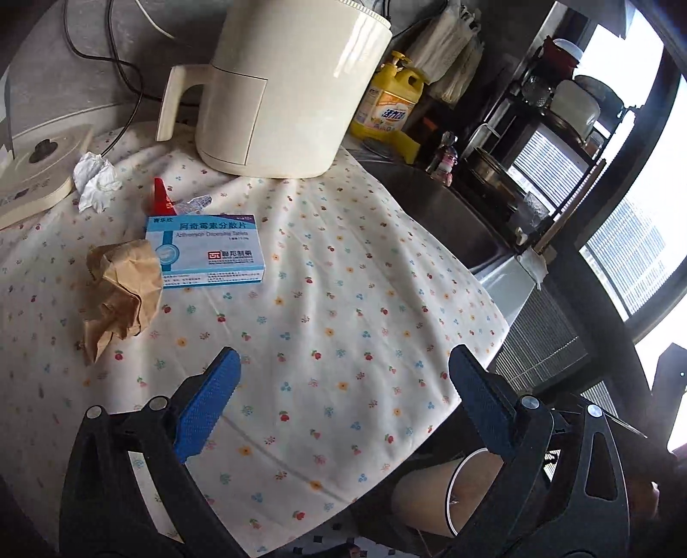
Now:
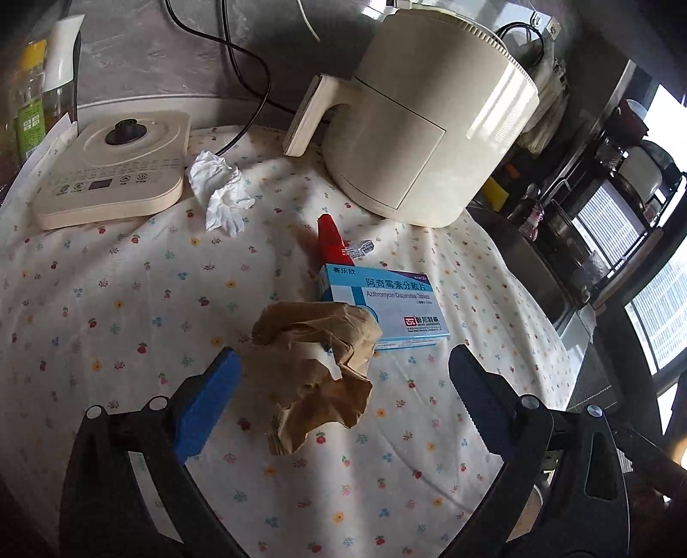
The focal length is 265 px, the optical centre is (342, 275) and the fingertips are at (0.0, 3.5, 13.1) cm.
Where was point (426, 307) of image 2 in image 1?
[239, 243]
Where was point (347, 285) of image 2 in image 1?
[160, 230]
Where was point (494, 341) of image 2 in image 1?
[358, 281]
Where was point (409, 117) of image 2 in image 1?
[234, 78]
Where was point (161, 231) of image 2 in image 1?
[54, 218]
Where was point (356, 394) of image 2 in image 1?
[128, 309]
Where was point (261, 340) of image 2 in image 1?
[95, 281]
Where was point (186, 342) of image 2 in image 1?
[57, 290]
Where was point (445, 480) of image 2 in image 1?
[256, 428]
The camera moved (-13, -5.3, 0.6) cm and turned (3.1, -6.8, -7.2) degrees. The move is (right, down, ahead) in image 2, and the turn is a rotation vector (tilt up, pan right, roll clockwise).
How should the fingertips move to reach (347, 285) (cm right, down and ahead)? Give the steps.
Same point in image 1: (160, 230)
Lens distortion: too large to triangulate
Depth by eye ≈ 19.8 cm
Right of the camera = (x − centre x) × depth / focal length = (347 − 342) × 19.8 / 265 = 0.4 cm
Down from the camera = (y − centre y) × depth / focal length = (285 − 275) × 19.8 / 265 = 0.7 cm
Offset = (right, down, depth) − fingertips = (0.4, 0.7, 19.8) − (0.0, 3.5, 13.1) = (0.4, -2.8, 6.7) cm
Would the fingertips close on that exact spot? no
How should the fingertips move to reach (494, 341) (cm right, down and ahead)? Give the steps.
Same point in image 1: (358, 281)
Lens distortion: too large to triangulate
Depth by eye ≈ 26.4 cm
Right of the camera ≈ 17.7 cm
Down from the camera ≈ 7.8 cm
Offset = (right, down, depth) − fingertips = (17.7, 7.8, 26.4) − (0.0, 3.5, 13.1) = (17.7, 4.3, 13.3) cm
Would the fingertips close on that exact spot? no
